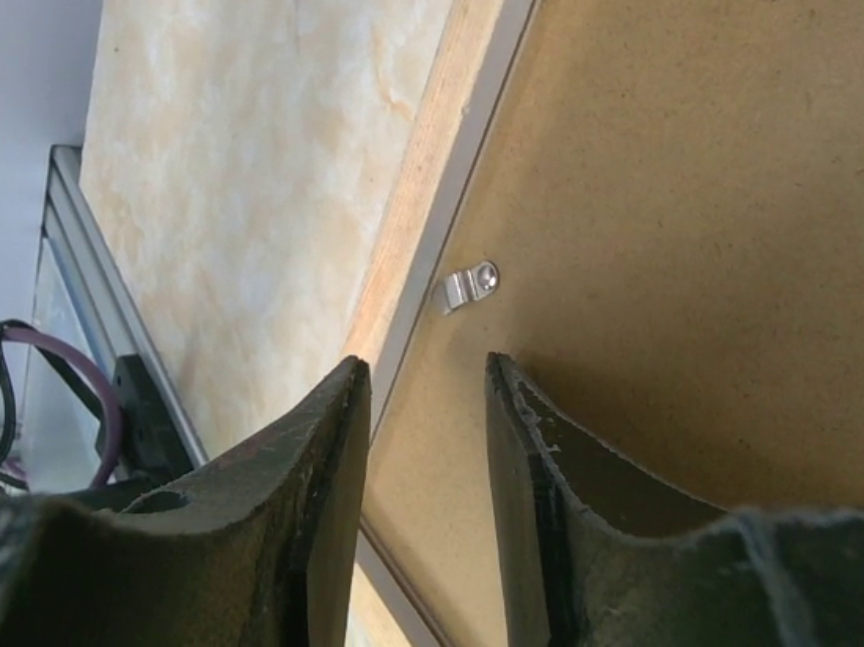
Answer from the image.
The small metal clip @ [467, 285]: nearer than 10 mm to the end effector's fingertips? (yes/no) No.
